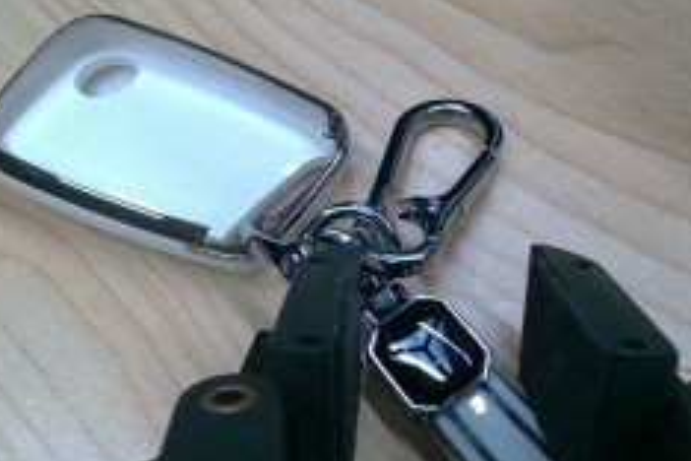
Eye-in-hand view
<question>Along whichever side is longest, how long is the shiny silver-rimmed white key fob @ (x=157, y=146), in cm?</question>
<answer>Roughly 6.5 centimetres at its longest.</answer>
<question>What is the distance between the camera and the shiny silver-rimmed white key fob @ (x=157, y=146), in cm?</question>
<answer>It's 12.3 centimetres away.</answer>
